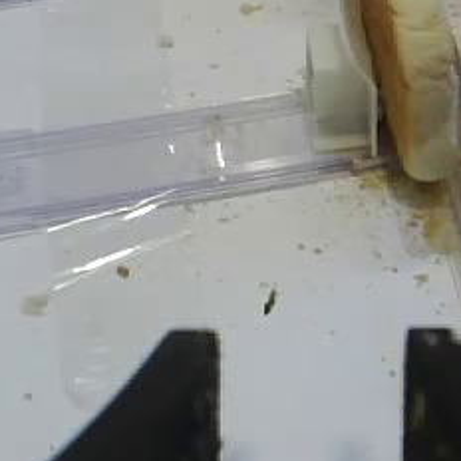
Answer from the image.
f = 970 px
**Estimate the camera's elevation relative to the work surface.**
0.272 metres

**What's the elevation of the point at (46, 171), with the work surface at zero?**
0.000 metres

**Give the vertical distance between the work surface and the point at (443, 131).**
0.054 metres

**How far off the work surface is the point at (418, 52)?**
0.077 metres

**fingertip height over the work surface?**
0.155 metres

